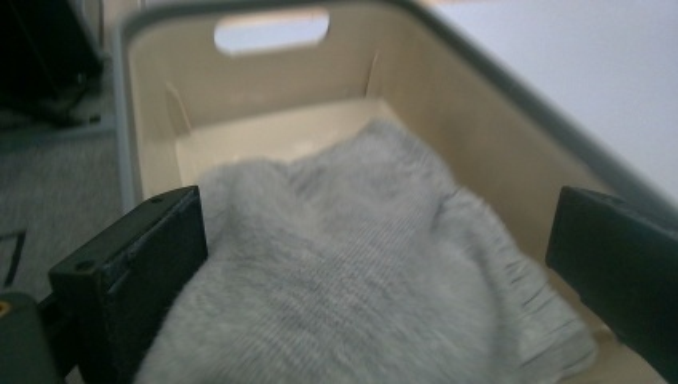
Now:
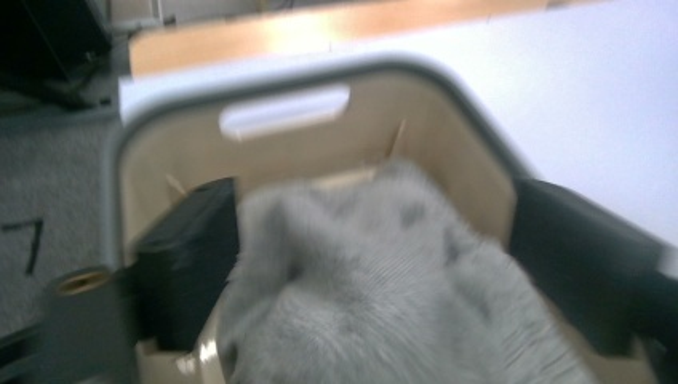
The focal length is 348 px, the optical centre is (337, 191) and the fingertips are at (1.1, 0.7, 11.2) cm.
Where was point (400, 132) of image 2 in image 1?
[376, 61]
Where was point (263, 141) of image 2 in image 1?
[252, 60]
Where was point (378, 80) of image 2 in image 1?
[354, 5]
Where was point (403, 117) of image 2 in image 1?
[379, 45]
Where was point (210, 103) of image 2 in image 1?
[205, 13]
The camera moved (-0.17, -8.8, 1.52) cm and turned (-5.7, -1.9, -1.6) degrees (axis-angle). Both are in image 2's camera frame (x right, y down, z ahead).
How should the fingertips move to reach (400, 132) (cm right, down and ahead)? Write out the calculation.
In image 1: (376, 61)
Lens distortion: small
Corrected for the turn = (376, 61) rotated by (5.7, 1.9, 1.6) degrees = (394, 21)
Parallax in y = 21 − 132 = -111 px
Pixels from centre = 21 − 191 = -170 px
Depth = (focal length × move down − pixels from centre × move ahead) / parallax = (348 × (-8.8) − (-170) × 1.52) / (-111) = (-3062.4 − (-258.4)) / (-111) = -2804 / (-111) = 25.3 cm
Right of the camera = (x − centre x) × depth / focal length = (400 − 337) × 25.3 / 348 = 4.6 cm
Down from the camera = (y − centre y) × depth / focal length = (132 − 191) × 25.3 / 348 = -4.3 cm
Offset = (right, down, depth) − fingertips = (4.6, -4.3, 25.3) − (1.1, 0.7, 11.2) = (3.5, -5.0, 14.1) cm
Would closing now pinch that exact spot? no
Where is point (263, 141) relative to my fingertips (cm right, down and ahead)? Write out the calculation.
In image 1: (252, 60)
Lens distortion: small
Corrected for the turn = (252, 60) rotated by (5.7, 1.9, 1.6) degrees = (265, 18)
Parallax in y = 18 − 141 = -123 px
Pixels from centre = 18 − 191 = -173 px
Depth = (focal length × move down − pixels from centre × move ahead) / parallax = (348 × (-8.8) − (-173) × 1.52) / (-123) = (-3062.4 − (-262.96)) / (-123) = -2799.44 / (-123) = 22.8 cm
Right of the camera = (x − centre x) × depth / focal length = (263 − 337) × 22.8 / 348 = -4.8 cm
Down from the camera = (y − centre y) × depth / focal length = (141 − 191) × 22.8 / 348 = -3.3 cm
Offset = (right, down, depth) − fingertips = (-4.8, -3.3, 22.8) − (1.1, 0.7, 11.2) = (-5.9, -4.0, 11.6) cm
Would closing now pinch that exact spot? no
